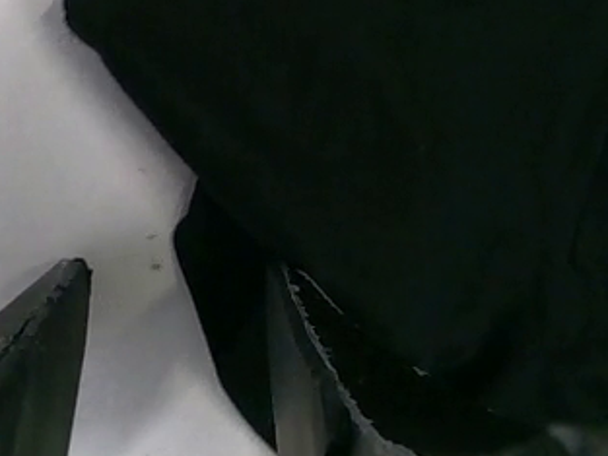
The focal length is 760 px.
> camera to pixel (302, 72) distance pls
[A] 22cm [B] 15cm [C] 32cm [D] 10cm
B
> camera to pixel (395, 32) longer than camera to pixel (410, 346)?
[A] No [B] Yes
A
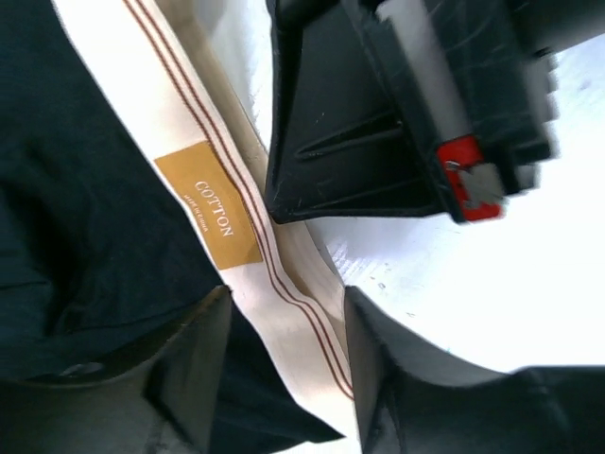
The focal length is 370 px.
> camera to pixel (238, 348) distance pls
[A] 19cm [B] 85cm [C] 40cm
A
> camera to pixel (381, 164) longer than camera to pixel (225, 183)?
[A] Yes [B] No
B
